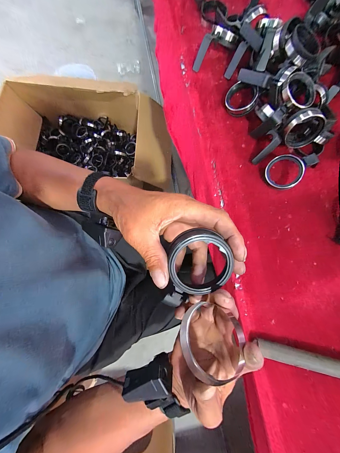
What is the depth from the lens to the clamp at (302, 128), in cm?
37.6
